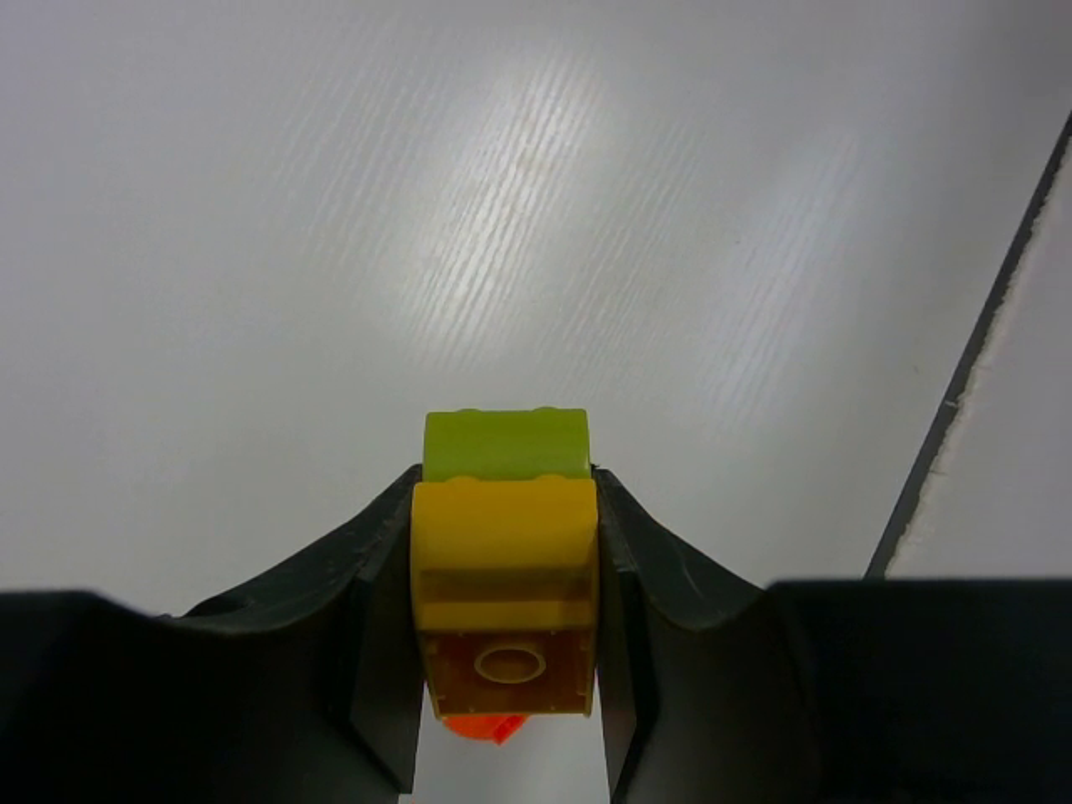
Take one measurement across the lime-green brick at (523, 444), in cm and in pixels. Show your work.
Actual size ≈ 3.1 cm
Opposite edges: (423, 447), (588, 443)
Size in pixels = sqrt((588 - 423)^2 + (447 - 443)^2) = 165 px
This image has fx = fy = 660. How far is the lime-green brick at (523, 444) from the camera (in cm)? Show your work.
Distance = focal length * actual size / size in pixels = 660 * 3.1 / 165 = 12.4 cm
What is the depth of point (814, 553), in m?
0.306
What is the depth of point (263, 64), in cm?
27.0
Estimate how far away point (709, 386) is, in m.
0.298
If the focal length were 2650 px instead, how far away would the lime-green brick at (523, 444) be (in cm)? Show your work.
Distance = focal length * actual size / size in pixels = 2650 * 3.1 / 165 = 49.8 cm
